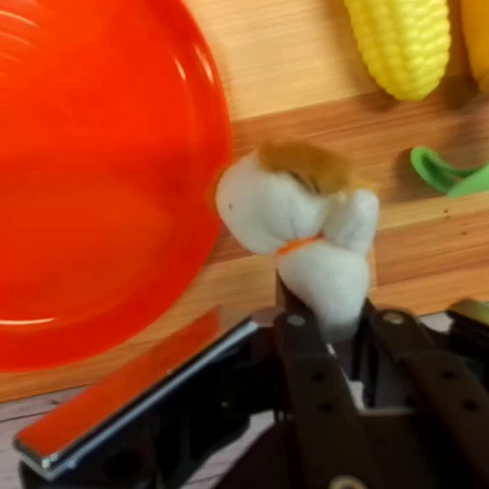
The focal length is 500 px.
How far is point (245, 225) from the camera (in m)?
0.16
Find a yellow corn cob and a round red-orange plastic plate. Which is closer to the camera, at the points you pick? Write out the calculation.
Yellow corn cob: at (399, 26), depth ≈ 16.8 cm
Round red-orange plastic plate: at (15, 121), depth ≈ 19.7 cm
Compare the depths: 16.8 < 19.7
Closer to the camera: yellow corn cob
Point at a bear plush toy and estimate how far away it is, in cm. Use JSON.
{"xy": [297, 204], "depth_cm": 14.4}
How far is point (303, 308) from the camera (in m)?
0.14
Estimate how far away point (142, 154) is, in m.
0.20
